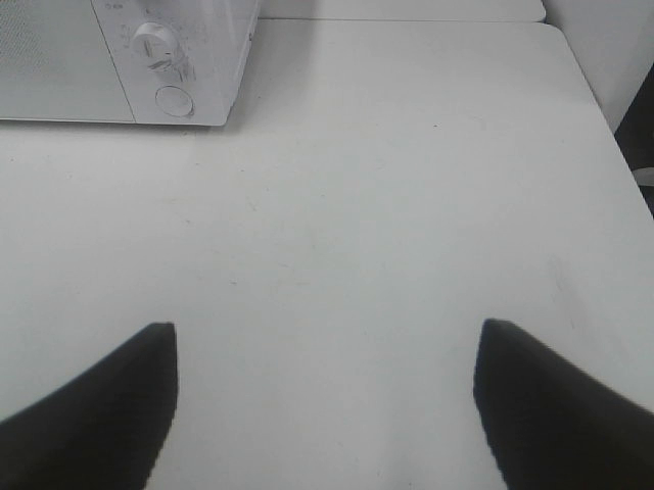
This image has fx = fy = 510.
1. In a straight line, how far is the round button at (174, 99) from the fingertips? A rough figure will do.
Estimated at 43 cm.
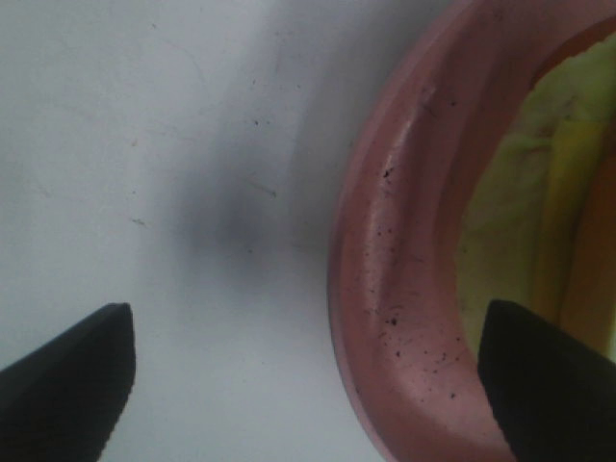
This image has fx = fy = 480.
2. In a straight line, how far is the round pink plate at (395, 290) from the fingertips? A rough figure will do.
Estimated at 6 cm.
